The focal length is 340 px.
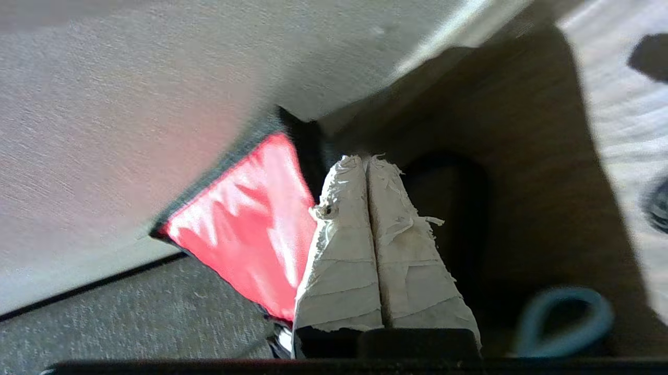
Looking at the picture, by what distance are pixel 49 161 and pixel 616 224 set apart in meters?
0.32

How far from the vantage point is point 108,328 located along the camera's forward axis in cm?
67.2

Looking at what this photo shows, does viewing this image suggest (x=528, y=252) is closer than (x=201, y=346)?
Yes

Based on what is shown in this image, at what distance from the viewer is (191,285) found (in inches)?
29.80

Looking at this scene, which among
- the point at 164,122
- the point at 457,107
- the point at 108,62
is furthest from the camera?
the point at 457,107

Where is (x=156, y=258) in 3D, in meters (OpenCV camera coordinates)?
(-0.388, 0.153, 0.721)

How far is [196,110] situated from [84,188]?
0.385 feet

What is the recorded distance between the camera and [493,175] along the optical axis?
24.7 centimetres

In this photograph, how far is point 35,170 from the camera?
0.18m

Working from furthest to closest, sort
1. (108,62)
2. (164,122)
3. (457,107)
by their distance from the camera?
(457,107) > (164,122) > (108,62)

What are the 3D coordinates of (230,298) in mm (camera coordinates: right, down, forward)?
(-247, 258, 782)

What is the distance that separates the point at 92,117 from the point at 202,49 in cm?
6.7

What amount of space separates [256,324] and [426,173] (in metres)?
0.66

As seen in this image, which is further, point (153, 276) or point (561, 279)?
point (153, 276)

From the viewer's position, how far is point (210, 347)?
73.3 centimetres

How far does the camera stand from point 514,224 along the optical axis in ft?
0.79

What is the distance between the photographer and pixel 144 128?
0.604 ft

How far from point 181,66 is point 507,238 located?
23.9 cm

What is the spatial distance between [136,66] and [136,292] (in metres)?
0.72

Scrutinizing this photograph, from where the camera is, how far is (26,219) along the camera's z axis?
0.804ft

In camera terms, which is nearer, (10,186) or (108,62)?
(108,62)

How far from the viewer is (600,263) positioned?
203 mm

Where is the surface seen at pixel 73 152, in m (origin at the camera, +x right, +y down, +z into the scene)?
(-0.143, -0.019, 0.180)
